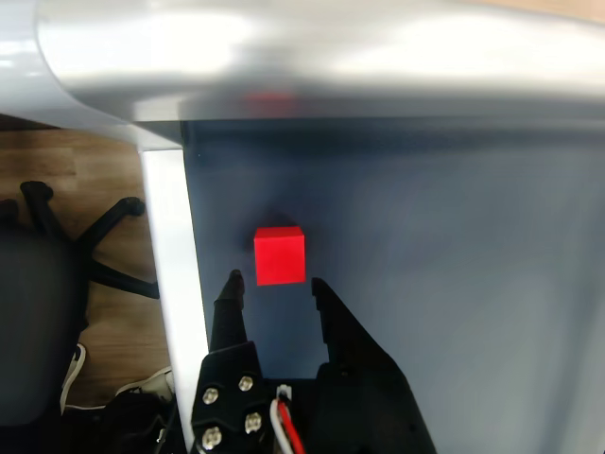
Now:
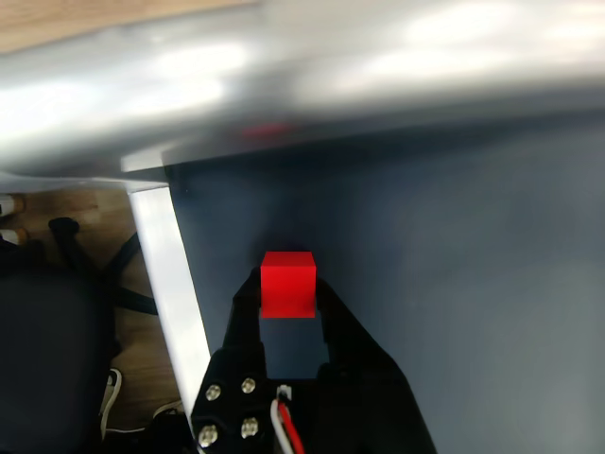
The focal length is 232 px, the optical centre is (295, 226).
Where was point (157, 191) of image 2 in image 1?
[170, 153]
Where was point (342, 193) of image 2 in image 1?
[339, 179]
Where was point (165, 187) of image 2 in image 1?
[179, 150]
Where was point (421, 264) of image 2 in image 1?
[399, 249]
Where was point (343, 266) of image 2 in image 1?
[333, 244]
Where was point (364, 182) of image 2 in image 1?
[359, 171]
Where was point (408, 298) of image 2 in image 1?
[386, 278]
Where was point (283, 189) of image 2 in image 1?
[287, 169]
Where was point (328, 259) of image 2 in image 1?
[320, 237]
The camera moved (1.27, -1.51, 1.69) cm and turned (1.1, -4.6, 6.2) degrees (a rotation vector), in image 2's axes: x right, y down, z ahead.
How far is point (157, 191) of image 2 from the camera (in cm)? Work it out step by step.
Match in image 1: (170, 153)
Lens distortion: small
Without the rotation = (170, 153) rotated by (-1.1, 4.6, -6.2) degrees = (187, 173)
Shift in x = 187 - 157 = 30 px
Pixels from centre = 187 - 295 = -108 px
Depth = (focal length * move right - pixels from centre * move ahead) / shift = (232 * 1.27 - (-108) * 1.69) / 30 = (294.64 - (-182.52)) / 30 = 477.16 / 30 = 15.9 cm
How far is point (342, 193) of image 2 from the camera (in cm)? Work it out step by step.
Match in image 1: (339, 179)
Lens distortion: small
Without the rotation = (339, 179) rotated by (-1.1, 4.6, -6.2) degrees = (353, 177)
Shift in y = 177 - 193 = -16 px
Pixels from centre = 177 - 226 = -49 px
Depth = (focal length * move down - pixels from centre * move ahead) / shift = (232 * (-1.51) - (-49) * 1.69) / (-16) = (-350.32 - (-82.81)) / (-16) = -267.51 / (-16) = 16.7 cm
